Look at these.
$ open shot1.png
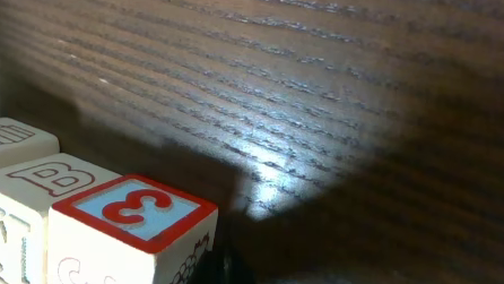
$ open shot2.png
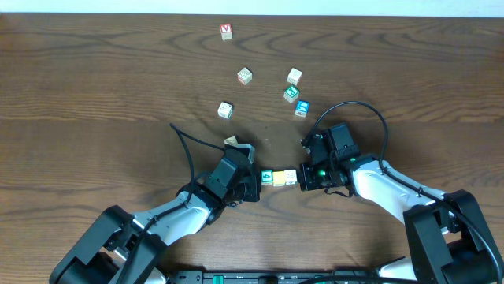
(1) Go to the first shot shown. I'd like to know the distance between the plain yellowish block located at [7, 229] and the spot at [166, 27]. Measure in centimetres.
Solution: 6.6 cm
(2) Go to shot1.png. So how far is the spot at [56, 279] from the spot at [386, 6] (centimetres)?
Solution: 9.5 cm
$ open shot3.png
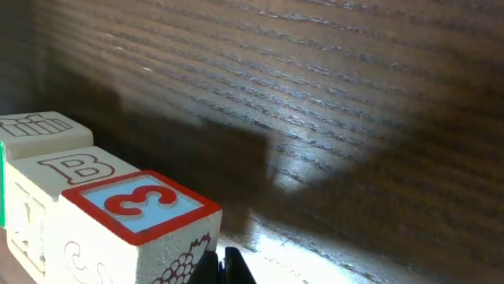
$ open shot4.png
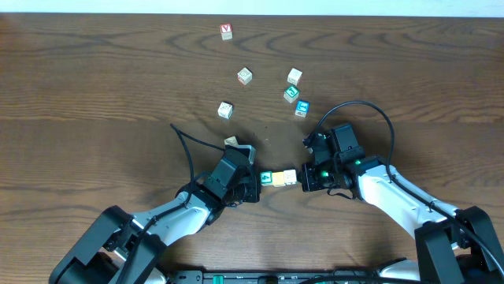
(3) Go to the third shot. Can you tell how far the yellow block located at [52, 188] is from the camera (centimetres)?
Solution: 9.5 cm
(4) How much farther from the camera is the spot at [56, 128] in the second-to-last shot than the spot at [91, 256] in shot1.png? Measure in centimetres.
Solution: 4.5 cm
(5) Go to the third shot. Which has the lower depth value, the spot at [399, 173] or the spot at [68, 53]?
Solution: The spot at [399, 173]
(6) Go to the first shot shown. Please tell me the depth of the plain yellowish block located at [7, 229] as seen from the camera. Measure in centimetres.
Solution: 8.6 cm
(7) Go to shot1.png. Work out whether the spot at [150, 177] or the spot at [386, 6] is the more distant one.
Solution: The spot at [150, 177]
